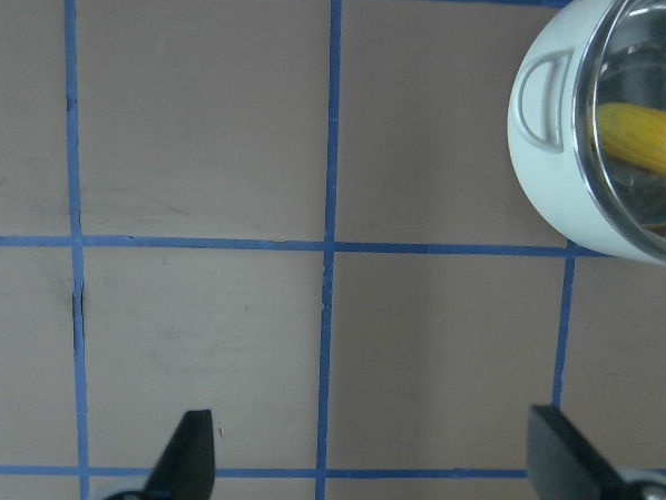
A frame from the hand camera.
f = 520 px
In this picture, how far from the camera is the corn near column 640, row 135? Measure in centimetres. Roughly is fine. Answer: 42 cm
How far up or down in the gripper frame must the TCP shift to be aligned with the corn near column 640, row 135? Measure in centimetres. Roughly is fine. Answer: 11 cm up
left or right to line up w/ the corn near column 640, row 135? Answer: right
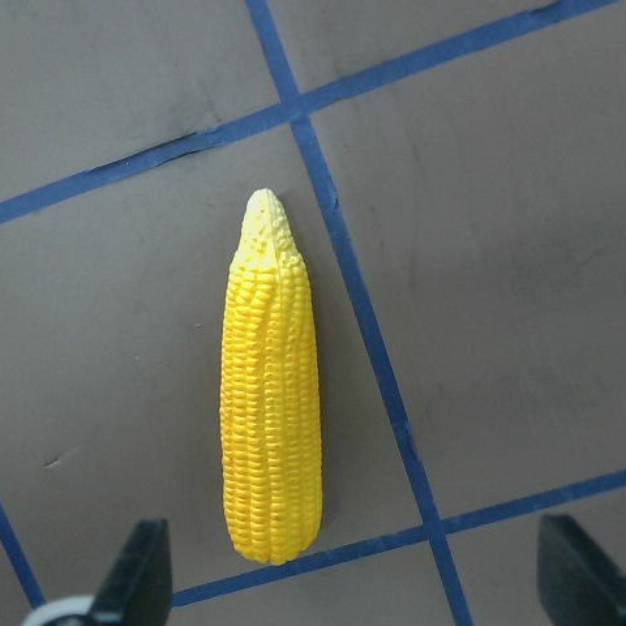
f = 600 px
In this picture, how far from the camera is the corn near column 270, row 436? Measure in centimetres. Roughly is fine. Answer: 28 cm
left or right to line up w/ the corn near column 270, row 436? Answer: left
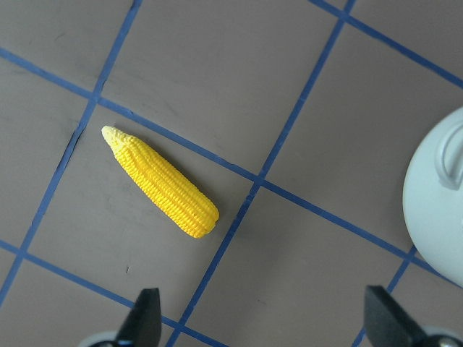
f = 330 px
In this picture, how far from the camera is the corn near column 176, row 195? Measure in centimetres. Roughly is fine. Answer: 40 cm
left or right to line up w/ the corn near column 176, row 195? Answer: left
